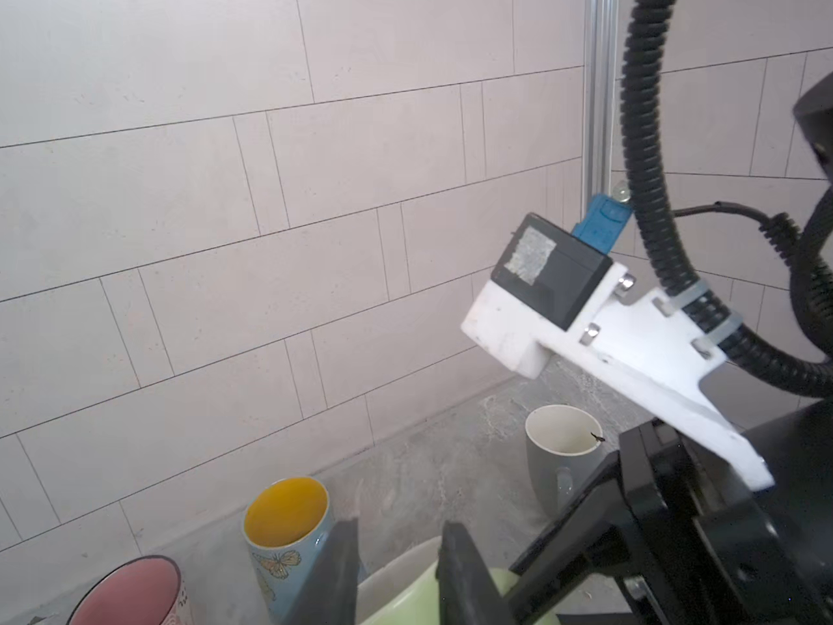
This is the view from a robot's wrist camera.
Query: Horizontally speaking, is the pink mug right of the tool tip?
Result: No
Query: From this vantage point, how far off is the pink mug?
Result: Roughly 15.2 in
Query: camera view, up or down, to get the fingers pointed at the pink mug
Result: Down
